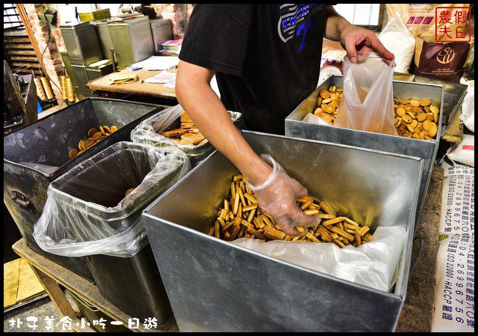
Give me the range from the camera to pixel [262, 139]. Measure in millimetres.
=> 776 mm
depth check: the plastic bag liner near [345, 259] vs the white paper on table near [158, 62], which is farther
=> The white paper on table
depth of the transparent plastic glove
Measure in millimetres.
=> 635 mm
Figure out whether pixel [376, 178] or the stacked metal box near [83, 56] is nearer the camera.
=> Pixel [376, 178]
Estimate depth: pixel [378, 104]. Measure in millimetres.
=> 850 mm
